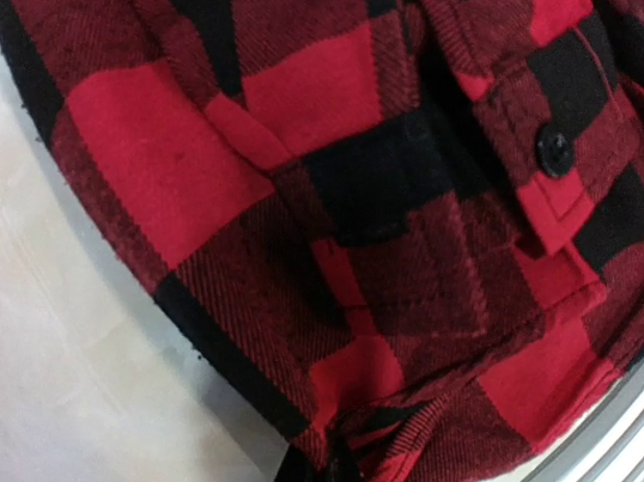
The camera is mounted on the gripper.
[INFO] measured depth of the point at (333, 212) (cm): 8.3
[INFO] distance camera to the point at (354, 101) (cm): 7.7
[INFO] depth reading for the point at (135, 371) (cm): 8.6
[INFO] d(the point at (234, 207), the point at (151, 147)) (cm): 2.1
